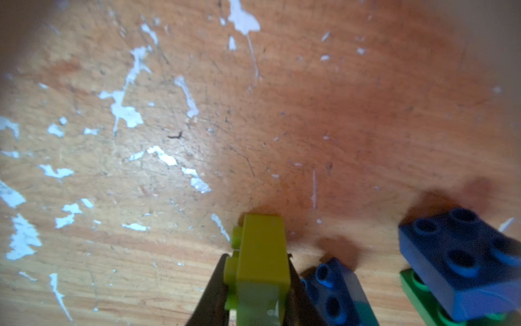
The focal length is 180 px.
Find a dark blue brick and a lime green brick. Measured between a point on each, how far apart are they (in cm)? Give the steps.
Dark blue brick: at (462, 260), depth ≈ 7.6 cm
Lime green brick: at (261, 268), depth ≈ 7.1 cm
Offset in the image plane ≈ 8.4 cm
Depth offset = 7.6 - 7.1 = 0.5 cm
Distance = √(offset in the image plane² + depth offset²) = √(8.4² + 0.5²) = 8.4 cm
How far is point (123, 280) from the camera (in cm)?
11.5
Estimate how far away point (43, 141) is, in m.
0.08
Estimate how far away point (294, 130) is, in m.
0.08
